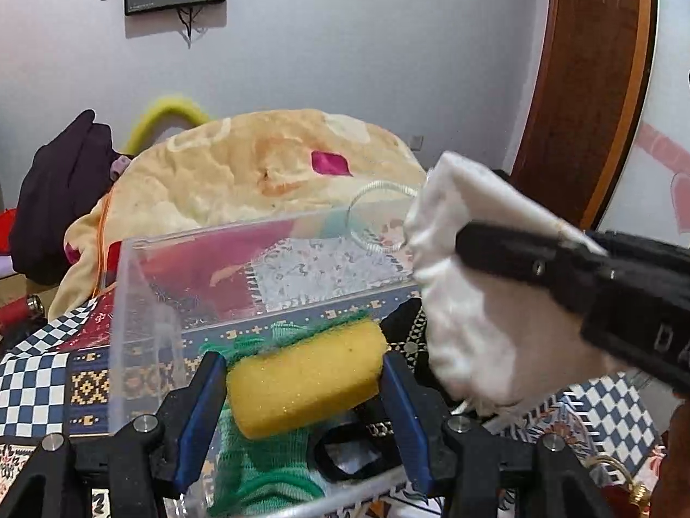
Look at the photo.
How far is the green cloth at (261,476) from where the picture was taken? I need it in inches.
Approximately 5.2 in

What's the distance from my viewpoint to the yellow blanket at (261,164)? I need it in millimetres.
Approximately 656 mm

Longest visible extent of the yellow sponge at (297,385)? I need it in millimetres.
Approximately 58 mm

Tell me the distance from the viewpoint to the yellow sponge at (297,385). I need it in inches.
Approximately 4.4 in

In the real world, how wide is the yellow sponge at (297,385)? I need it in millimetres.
Approximately 30 mm

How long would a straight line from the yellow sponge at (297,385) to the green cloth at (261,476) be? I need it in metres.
Approximately 0.061 m

